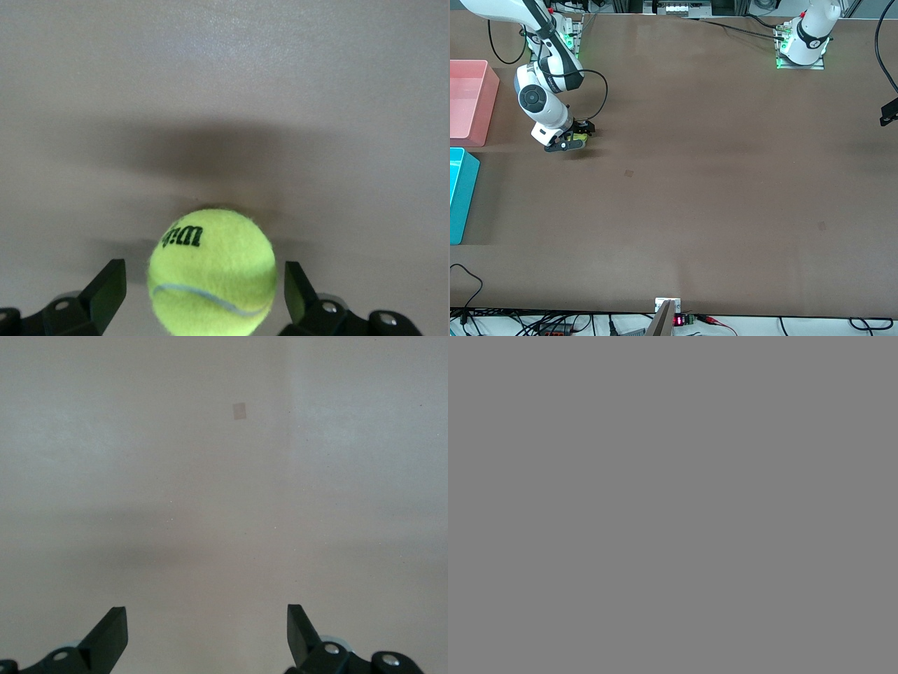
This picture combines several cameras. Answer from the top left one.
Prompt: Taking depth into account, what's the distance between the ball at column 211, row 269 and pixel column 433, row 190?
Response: ~5.6 in.

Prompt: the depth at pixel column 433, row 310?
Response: ~7.3 in.

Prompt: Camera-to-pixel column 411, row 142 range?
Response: ~6.0 in.

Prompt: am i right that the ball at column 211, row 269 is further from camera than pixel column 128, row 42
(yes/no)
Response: No.

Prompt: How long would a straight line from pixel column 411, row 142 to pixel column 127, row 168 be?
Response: ~6.5 in.

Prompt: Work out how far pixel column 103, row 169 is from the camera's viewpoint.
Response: ~6.4 in.

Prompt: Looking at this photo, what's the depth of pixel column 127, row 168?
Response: ~6.4 in.

